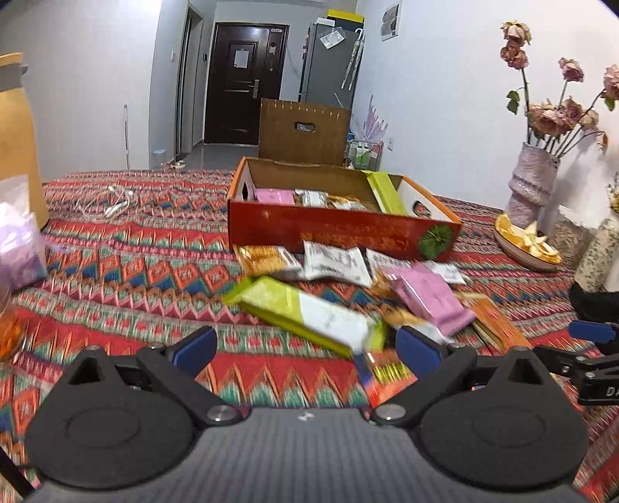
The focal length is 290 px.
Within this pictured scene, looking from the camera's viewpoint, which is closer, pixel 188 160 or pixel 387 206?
pixel 387 206

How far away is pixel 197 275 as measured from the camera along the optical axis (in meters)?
0.31

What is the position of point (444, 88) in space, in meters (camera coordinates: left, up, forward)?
(-0.705, 0.869, 1.181)

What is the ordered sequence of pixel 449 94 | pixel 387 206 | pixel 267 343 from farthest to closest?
1. pixel 449 94
2. pixel 387 206
3. pixel 267 343

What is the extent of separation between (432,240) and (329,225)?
6.18 inches

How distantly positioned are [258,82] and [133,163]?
264.3 cm

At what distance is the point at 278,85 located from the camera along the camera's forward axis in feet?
13.30

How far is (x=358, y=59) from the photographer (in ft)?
8.10

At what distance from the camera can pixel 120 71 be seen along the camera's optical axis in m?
1.84

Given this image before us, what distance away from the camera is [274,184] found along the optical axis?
0.54m

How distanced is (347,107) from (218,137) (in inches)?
98.27

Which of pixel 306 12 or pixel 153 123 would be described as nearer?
pixel 153 123

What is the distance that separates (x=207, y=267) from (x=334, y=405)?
0.21 meters

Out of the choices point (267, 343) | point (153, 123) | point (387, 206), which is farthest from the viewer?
point (153, 123)

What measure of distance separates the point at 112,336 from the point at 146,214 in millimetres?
255

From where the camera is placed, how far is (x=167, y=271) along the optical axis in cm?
30.6

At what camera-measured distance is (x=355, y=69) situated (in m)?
2.54

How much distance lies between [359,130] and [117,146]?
2.35 meters

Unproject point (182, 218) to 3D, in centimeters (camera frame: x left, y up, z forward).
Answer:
(19.6, 6.2, 42.2)

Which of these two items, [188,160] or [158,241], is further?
[188,160]

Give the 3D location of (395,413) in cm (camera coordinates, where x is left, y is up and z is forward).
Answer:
(-2.1, -3.7, 5.9)

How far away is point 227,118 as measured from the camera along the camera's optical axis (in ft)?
13.79

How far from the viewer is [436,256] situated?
0.41 meters
